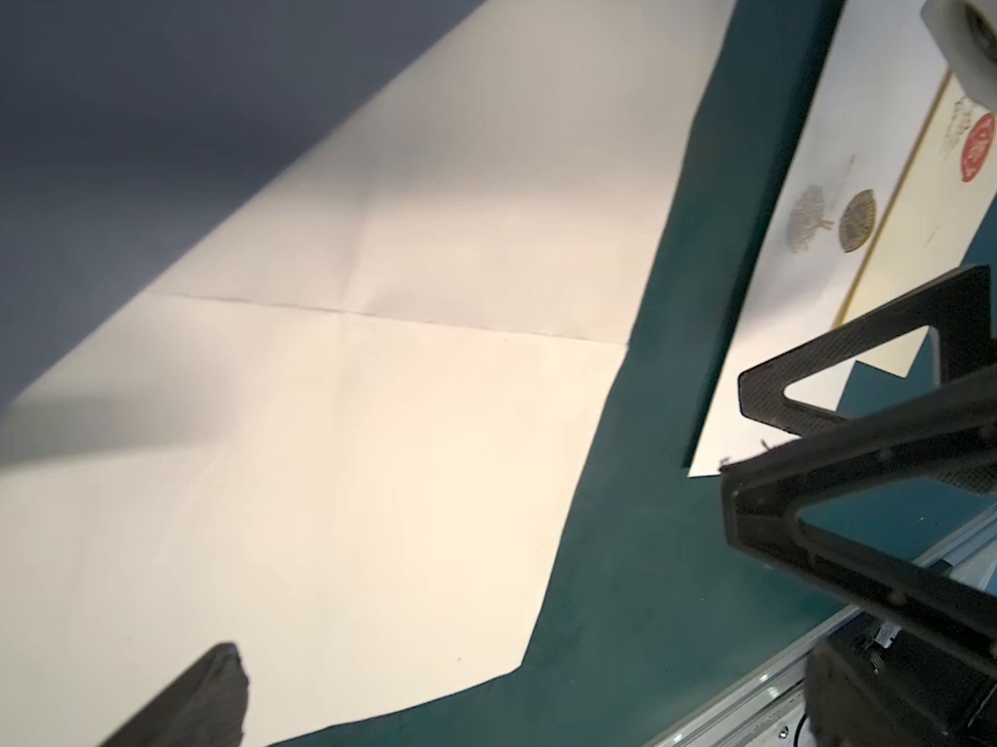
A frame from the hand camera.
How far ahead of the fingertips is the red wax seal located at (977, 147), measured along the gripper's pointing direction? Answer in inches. The red wax seal located at (977, 147): 8.8 inches.
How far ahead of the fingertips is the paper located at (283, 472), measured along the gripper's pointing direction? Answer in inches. The paper located at (283, 472): 1.9 inches.
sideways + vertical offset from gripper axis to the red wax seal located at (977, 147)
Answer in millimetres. You'd move 224 millimetres right and 38 millimetres up.
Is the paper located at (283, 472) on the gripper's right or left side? Pretty sure it's left.
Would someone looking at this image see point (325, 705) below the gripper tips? Yes.
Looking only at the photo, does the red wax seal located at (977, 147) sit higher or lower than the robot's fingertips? In the photo, the red wax seal located at (977, 147) appears higher than the robot's fingertips.
